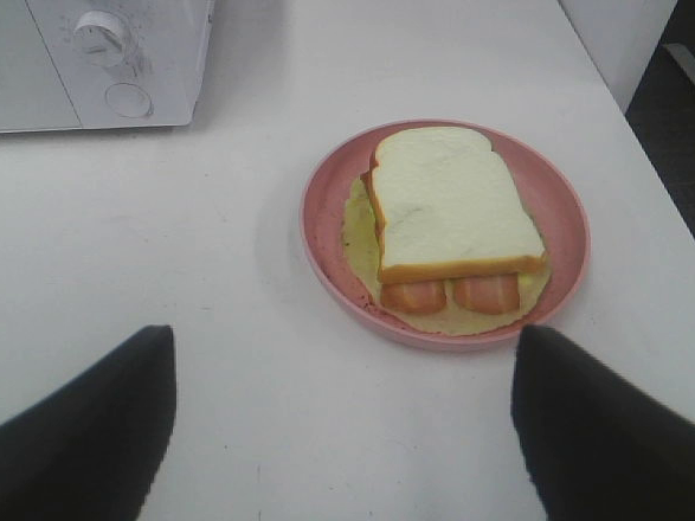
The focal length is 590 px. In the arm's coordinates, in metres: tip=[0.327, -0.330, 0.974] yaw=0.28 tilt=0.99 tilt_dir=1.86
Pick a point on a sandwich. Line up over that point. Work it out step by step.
Sandwich: at (448, 208)
Going straight down, the gripper lands: below the image
Offset right in the image: about 0.075 m
Offset up in the image: about 0.195 m
Image right, in the arm's axes = (cos(yaw), sin(yaw)) = (cos(0.28), sin(0.28)) = (0.961, 0.276)
Image up, in the arm's axes = (-sin(yaw), cos(yaw)) = (-0.276, 0.961)
Move = offset right * image right + offset up * image up = 0.075 * (0.961, 0.276) + 0.195 * (-0.276, 0.961) = (0.018, 0.208) m
New position = tip + move = (0.327, -0.330) + (0.018, 0.208) = (0.345, -0.122) m
Distance to move = sqrt(0.018^2 + 0.208^2) = 0.209 m
Lined up before moving (within 0.02 m)? 0.209 >= 0.02, so no
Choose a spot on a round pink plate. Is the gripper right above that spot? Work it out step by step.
Round pink plate: at (559, 208)
Going straight down, the gripper lands: below the image
Offset right in the image: about 0.166 m
Offset up in the image: about 0.220 m
Image right, in the arm's axes = (cos(yaw), sin(yaw)) = (cos(0.28), sin(0.28)) = (0.961, 0.276)
Image up, in the arm's axes = (-sin(yaw), cos(yaw)) = (-0.276, 0.961)
Move = offset right * image right + offset up * image up = 0.166 * (0.961, 0.276) + 0.220 * (-0.276, 0.961) = (0.099, 0.257) m
New position = tip + move = (0.327, -0.330) + (0.099, 0.257) = (0.426, -0.073) m
Distance to move = sqrt(0.099^2 + 0.257^2) = 0.275 m
Lined up (within 0.02 m)? 0.275 >= 0.02, so no
